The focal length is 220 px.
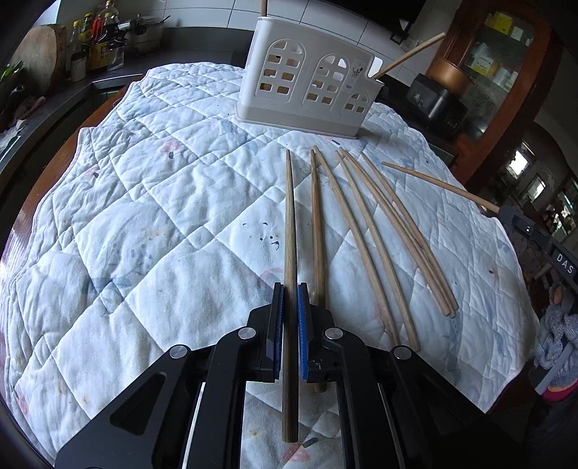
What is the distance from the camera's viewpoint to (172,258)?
130 mm

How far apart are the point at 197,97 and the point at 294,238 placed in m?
0.29

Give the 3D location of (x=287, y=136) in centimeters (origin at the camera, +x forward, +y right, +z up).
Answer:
(26.4, -0.5, 12.3)

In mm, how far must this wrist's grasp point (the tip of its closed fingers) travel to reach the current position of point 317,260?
37

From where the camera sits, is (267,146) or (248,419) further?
(267,146)

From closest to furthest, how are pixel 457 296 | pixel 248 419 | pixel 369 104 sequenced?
pixel 248 419 → pixel 457 296 → pixel 369 104

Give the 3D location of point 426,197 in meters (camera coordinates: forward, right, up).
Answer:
(0.291, 0.203, 0.054)

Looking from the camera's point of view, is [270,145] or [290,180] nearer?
[290,180]

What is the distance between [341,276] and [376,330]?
4.8 centimetres

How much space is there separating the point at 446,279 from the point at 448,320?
0.05 metres

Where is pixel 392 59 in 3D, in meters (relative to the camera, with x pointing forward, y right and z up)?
(0.883, 0.574, 0.994)

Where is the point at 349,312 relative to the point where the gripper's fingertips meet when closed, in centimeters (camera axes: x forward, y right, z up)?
(1.4, 4.1, -2.0)

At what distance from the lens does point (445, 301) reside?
0.17 m

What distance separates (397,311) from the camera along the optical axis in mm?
154

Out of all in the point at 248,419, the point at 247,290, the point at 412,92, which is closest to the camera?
the point at 248,419

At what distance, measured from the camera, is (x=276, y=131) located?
0.871 ft

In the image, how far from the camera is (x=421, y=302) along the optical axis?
16.6 centimetres

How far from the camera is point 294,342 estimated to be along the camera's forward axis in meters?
0.10

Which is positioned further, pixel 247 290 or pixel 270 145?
pixel 270 145

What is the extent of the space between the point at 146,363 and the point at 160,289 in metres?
0.05

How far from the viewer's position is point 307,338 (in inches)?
2.94

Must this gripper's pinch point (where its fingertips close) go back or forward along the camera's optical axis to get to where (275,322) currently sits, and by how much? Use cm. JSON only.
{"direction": "back", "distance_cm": 4.6}

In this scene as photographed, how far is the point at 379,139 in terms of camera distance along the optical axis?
373mm

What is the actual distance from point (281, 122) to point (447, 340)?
31.3 cm

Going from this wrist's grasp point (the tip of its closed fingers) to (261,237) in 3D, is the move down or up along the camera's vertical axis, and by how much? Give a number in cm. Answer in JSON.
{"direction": "up", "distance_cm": 3.2}

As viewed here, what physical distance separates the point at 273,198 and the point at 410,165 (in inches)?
11.63

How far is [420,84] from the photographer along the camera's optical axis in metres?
0.78
